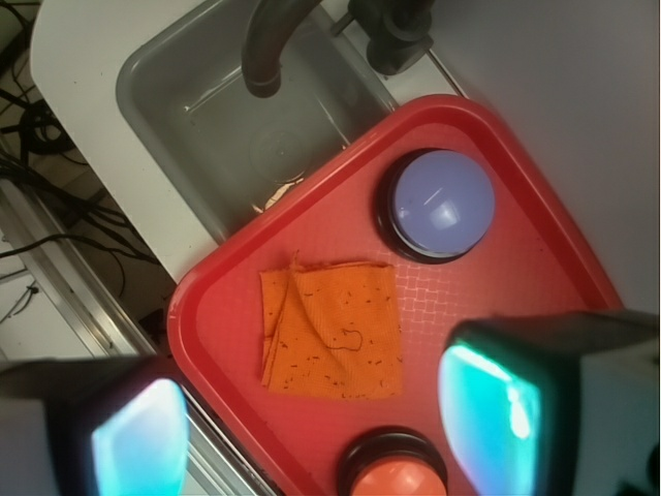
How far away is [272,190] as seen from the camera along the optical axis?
27.1 cm

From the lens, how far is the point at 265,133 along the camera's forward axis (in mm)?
272

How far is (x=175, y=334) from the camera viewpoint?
24.3cm

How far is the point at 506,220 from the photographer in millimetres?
258

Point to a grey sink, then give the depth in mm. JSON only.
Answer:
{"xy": [222, 114], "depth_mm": 273}

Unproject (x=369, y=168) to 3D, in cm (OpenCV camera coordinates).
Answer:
(4.2, -6.3, 25.7)

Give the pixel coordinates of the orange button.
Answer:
[394, 477]

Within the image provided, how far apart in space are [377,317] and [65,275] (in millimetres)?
230

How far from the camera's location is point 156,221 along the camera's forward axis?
0.854 feet

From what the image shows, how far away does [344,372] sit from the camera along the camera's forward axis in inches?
9.65

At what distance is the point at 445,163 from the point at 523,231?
9.3cm

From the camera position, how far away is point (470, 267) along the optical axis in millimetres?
256

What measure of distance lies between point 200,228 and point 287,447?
0.182m

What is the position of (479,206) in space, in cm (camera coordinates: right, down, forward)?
(10.9, -3.1, 22.1)

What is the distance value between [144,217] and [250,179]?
0.087 metres

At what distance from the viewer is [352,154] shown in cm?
24.4

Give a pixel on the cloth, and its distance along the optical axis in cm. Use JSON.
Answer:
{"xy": [334, 329], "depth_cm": 24.0}
